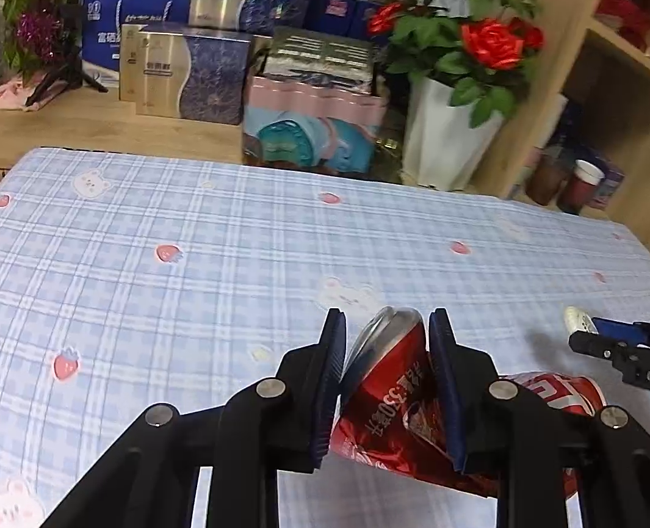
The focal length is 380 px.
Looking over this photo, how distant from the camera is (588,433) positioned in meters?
0.063

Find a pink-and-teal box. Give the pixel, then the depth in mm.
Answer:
[314, 127], 498 mm

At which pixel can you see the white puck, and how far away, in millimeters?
(575, 318), 263 millimeters

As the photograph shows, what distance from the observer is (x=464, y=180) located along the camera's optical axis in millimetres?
610

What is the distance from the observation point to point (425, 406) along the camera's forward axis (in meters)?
0.104

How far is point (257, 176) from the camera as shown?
0.495 metres

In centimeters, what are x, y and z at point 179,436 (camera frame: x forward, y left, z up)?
(7.4, 3.4, -3.9)

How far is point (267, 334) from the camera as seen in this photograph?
325 millimetres

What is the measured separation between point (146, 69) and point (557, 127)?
3.107ft

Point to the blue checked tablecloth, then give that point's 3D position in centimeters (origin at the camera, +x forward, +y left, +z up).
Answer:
(174,292), at (33.4, 14.2, -2.9)

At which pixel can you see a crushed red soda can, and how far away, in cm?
[387,401], 10.4 cm

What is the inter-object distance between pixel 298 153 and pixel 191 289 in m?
0.274

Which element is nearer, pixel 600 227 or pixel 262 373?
pixel 262 373

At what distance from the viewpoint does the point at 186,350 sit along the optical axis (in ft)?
0.969

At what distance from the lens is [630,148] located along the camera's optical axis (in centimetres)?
65.0

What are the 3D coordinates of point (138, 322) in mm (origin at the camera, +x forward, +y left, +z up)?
(302, 166, -55)

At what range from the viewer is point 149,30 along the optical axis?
51.5 cm

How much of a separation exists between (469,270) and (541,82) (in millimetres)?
330

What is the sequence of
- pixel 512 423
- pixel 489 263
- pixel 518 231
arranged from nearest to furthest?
pixel 512 423 < pixel 489 263 < pixel 518 231

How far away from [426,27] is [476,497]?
511 millimetres

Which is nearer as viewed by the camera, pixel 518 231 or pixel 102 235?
pixel 102 235
